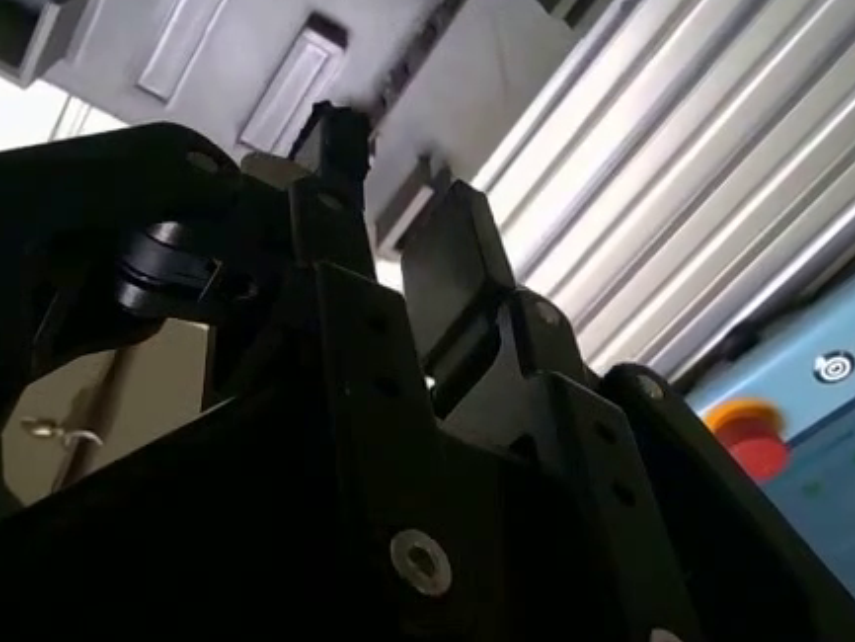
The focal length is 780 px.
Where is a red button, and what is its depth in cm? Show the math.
Pixel: (751, 439)
Edge pixels: (735, 417), (781, 471)
Size in the image = √((781 − 735)² + (471 − 417)²) = 71 px
Physical size ≈ 2.9 cm
Distance from the camera = focal length × physical size ÷ size in the image = 780 × 2.9 ÷ 71 = 31.9 cm
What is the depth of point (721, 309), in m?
0.357
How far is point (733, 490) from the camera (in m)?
0.096
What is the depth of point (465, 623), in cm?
6.0
